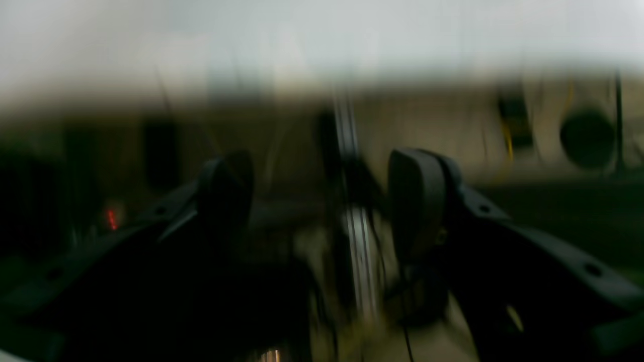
Relative to the camera, point column 191, row 34 sits at a depth of 6 inches.
Relative to the camera, point column 152, row 61 sits at a depth of 6 inches.
Relative to the camera, point column 192, row 47 sits at a depth of 6 inches.
